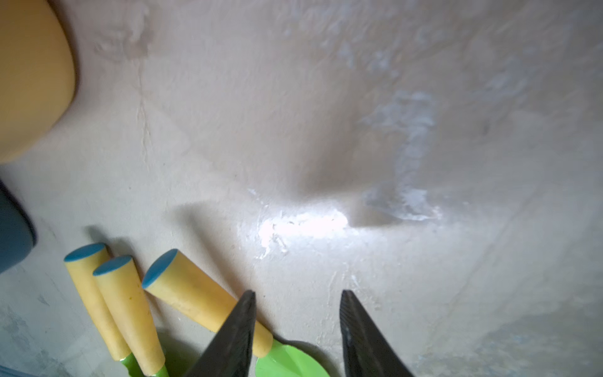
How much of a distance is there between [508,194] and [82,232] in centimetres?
31.0

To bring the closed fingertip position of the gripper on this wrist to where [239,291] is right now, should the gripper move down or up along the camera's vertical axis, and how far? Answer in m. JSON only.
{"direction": "down", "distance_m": 0.026}

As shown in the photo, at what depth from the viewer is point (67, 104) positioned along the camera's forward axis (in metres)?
0.13

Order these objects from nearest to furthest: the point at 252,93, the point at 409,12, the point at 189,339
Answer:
the point at 409,12
the point at 252,93
the point at 189,339

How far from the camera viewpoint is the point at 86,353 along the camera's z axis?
288mm

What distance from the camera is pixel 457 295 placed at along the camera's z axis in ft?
0.40

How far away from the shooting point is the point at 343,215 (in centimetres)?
12.2

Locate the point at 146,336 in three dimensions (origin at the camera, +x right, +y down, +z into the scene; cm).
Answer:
(-13.3, 12.3, 18.5)

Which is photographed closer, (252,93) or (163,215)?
(252,93)

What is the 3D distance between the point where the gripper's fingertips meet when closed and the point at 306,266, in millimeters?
47

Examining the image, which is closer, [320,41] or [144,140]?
[320,41]

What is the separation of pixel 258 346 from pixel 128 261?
125mm

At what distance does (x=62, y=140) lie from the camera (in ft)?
0.52

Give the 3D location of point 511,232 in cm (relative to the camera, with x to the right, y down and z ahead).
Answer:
(10.4, 2.1, 10.3)

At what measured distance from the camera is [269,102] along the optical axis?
0.11 meters

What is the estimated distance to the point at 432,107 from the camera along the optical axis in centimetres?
9.3

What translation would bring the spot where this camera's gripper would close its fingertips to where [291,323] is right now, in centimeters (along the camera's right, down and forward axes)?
(-0.5, 4.9, 7.0)

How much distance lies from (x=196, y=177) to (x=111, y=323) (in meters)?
0.16

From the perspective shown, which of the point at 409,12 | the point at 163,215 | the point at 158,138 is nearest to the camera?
the point at 409,12

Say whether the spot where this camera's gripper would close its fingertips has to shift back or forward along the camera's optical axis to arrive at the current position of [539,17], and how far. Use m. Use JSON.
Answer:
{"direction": "back", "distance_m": 0.019}

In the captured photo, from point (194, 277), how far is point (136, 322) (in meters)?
0.10

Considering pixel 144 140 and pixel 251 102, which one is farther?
pixel 144 140

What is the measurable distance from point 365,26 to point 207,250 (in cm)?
16.1

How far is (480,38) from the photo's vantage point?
82mm

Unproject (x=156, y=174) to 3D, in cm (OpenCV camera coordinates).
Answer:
(-9.8, -0.8, 14.6)

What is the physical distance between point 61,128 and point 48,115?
36 mm

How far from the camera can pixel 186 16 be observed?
0.10 metres
